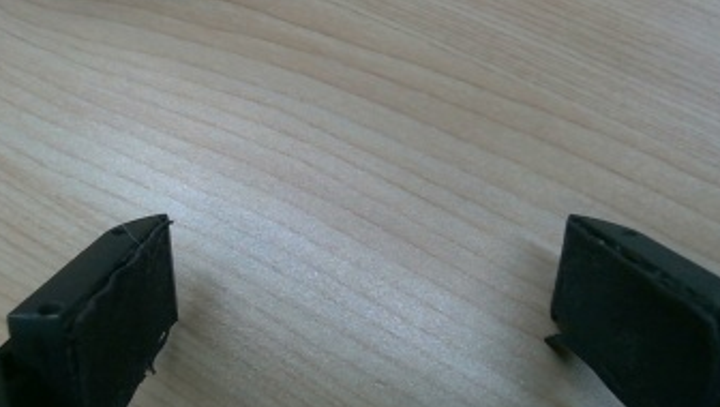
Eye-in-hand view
[INFO] the point at (91, 133) camera distance (mm): 120
[INFO] the point at (605, 378) camera distance (mm): 78
[INFO] the point at (401, 183) camera distance (mm): 114
[INFO] the point at (487, 403) camera distance (mm): 94
